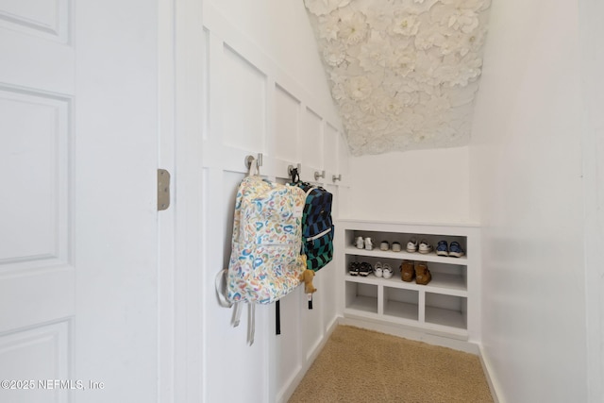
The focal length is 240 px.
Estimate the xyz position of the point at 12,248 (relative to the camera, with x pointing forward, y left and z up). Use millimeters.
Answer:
(358, 437, -71)

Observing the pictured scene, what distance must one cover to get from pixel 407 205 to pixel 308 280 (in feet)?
4.50

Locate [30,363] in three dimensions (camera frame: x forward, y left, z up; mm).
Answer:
(369, 422, -253)

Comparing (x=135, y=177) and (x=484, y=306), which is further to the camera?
(x=484, y=306)

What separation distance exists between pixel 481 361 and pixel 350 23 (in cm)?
215

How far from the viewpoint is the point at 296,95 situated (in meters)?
1.23

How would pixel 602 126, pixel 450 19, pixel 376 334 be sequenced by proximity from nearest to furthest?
pixel 602 126 < pixel 450 19 < pixel 376 334

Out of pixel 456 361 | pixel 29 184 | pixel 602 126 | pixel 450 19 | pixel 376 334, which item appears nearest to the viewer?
pixel 29 184

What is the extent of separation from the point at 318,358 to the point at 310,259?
0.81 metres

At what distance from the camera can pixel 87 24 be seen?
1.35 ft

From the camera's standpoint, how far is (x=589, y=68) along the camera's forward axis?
48 centimetres

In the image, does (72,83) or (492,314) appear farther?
(492,314)

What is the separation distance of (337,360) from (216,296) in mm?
1101

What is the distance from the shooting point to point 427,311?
1862 millimetres

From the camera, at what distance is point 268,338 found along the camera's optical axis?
39.5 inches

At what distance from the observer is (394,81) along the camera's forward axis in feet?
5.07

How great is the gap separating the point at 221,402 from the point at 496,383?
51.3 inches

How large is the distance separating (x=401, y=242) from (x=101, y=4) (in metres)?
2.15

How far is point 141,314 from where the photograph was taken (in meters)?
0.47

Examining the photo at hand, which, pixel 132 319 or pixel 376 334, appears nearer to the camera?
pixel 132 319

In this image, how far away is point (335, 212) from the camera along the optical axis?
188 centimetres

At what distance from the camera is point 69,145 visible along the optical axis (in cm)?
40

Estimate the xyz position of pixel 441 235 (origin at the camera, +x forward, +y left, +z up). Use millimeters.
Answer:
(1864, -1096, -267)
